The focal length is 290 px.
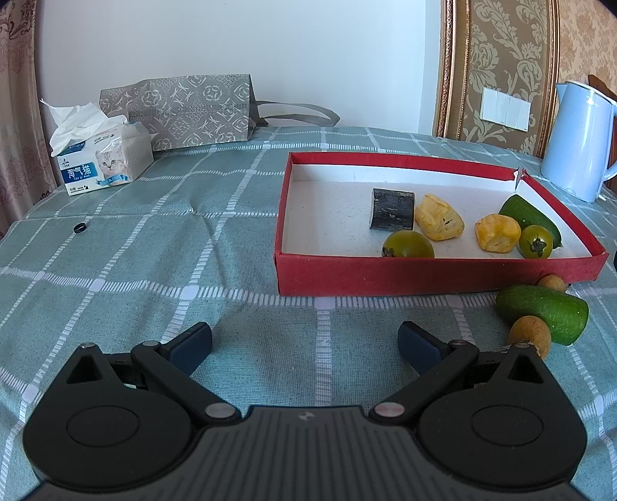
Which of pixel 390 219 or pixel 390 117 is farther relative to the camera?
pixel 390 117

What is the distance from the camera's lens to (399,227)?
0.220 meters

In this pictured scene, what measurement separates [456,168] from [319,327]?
27.5 centimetres

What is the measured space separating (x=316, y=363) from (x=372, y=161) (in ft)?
0.806

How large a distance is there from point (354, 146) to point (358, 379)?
377 mm

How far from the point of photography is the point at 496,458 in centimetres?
3.8

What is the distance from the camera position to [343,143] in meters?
0.443

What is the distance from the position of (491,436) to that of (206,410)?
6.8cm

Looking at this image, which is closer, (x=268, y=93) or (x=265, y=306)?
(x=265, y=306)

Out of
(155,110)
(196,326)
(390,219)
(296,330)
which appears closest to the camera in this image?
(196,326)

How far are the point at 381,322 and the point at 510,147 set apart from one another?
2.556ft

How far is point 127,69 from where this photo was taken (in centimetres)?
58.2

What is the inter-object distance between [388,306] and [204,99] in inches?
16.93

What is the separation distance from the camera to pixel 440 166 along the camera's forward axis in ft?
1.018

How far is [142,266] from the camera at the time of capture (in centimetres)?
20.2

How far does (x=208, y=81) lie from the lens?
15.10 inches

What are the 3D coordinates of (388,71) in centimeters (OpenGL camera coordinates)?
(21.5, 48.3, -61.4)

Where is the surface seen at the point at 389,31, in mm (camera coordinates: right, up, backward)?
(212, 575, -546)

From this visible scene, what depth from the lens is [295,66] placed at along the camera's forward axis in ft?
2.024

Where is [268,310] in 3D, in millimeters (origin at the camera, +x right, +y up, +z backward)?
(-23, -32, -172)

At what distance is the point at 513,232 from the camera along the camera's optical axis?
0.204 m

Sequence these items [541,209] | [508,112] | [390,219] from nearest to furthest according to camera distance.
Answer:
[390,219]
[541,209]
[508,112]

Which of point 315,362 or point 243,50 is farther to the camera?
point 243,50
